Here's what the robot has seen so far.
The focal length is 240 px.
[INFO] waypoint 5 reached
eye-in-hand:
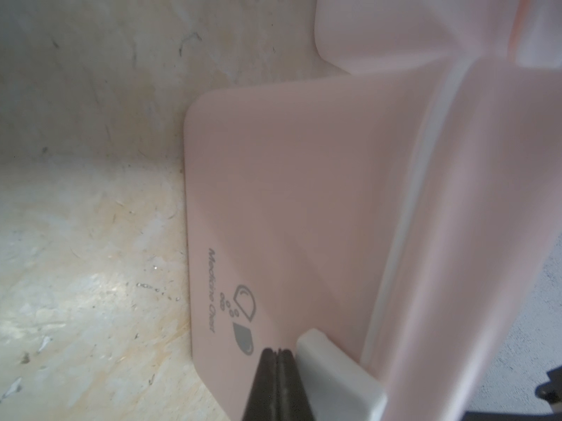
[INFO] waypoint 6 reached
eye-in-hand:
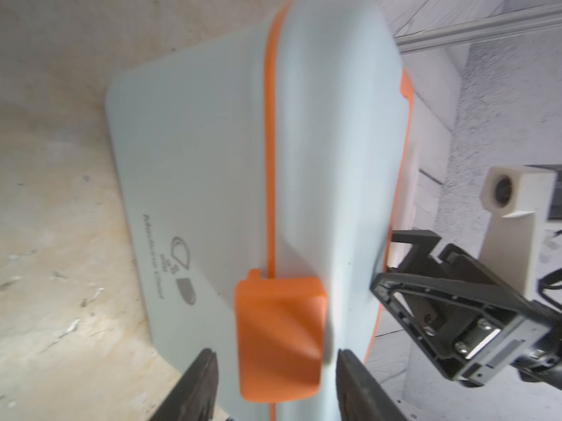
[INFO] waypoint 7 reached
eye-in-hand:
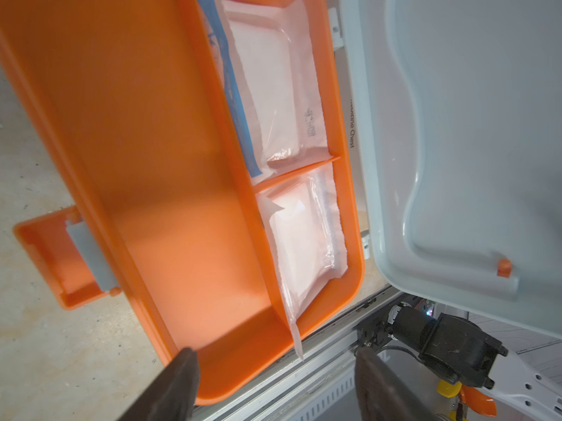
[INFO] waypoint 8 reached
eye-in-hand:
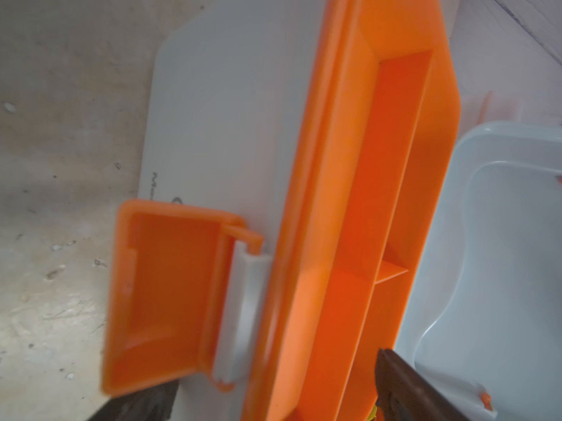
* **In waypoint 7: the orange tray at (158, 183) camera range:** 0.132 metres
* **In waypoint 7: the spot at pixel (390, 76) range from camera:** 0.150 metres
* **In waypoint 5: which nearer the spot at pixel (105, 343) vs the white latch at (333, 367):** The white latch at (333, 367)
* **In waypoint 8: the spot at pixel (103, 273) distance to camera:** 0.138 metres
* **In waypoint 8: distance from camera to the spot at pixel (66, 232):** 0.122 metres
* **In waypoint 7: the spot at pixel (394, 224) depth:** 0.193 metres
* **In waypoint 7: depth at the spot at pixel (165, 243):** 0.138 metres
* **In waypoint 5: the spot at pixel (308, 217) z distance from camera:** 0.085 metres
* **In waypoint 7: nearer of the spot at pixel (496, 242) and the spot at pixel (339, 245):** The spot at pixel (496, 242)
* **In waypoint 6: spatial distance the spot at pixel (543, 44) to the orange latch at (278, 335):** 0.830 metres
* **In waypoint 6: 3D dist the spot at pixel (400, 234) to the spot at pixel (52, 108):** 0.259 metres
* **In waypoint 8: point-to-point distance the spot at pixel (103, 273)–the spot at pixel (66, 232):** 0.031 metres
